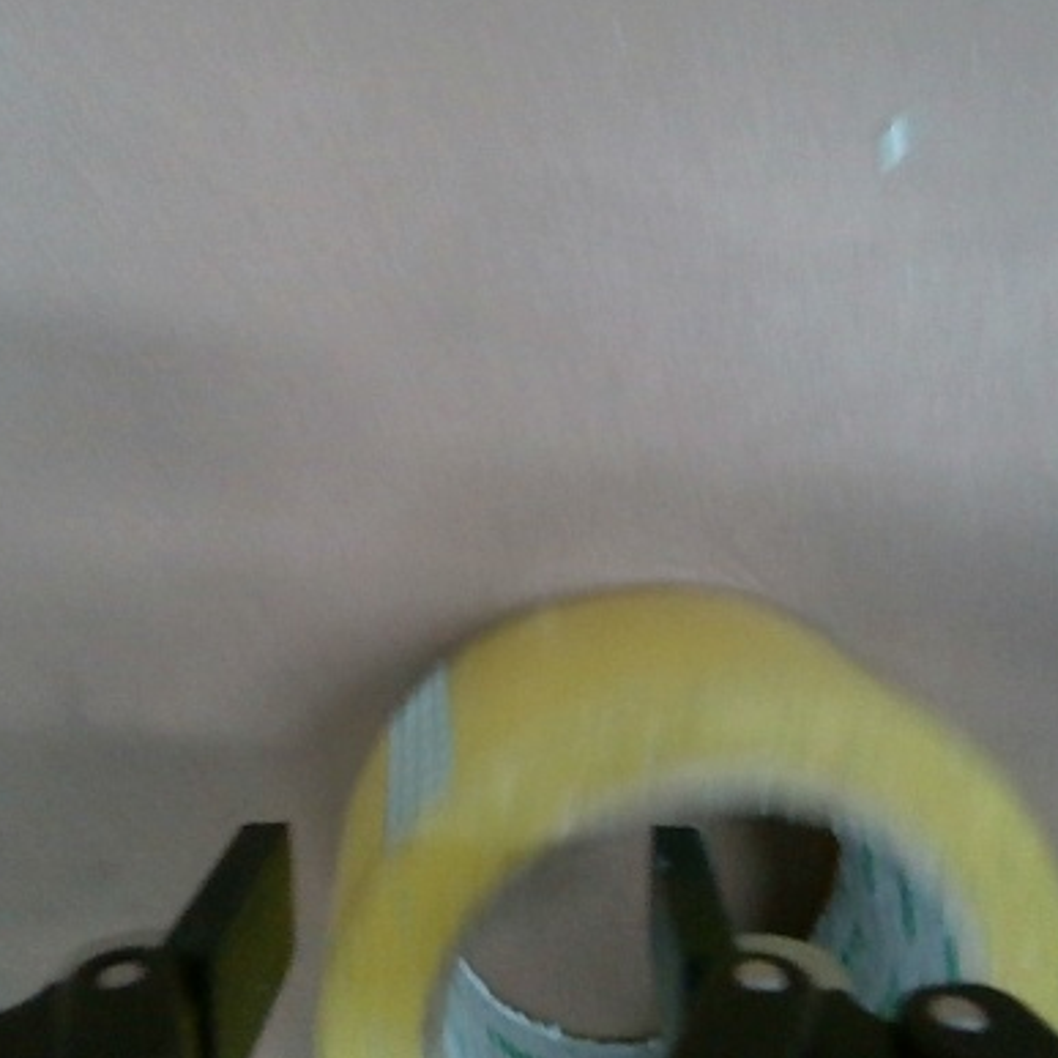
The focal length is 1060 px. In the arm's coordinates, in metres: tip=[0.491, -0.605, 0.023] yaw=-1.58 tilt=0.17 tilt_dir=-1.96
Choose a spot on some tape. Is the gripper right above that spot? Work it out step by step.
Tape: at (608, 712)
Spot straight below the gripper: (467, 920)
Offset right in the picture ≈ 0.018 m
Offset up in the picture ≈ 0.040 m
Picture right, in the arm's axes = (cos(yaw), sin(yaw)) = (cos(-1.58), sin(-1.58)) = (-0.009, -1.000)
Picture up, in the arm's axes = (-sin(yaw), cos(yaw)) = (1.000, -0.009)
Move = offset right × picture right + offset up × picture up = 0.018 × (-0.009, -1.000) + 0.040 × (1.000, -0.009) = (0.040, -0.018) m
Goal = tip + move = (0.491, -0.605) + (0.040, -0.018) = (0.531, -0.623) m
Distance to move = √(0.040² + (-0.018)²) = 0.044 m
Lined up (within 0.02 m)? 0.044 ≥ 0.02, so no
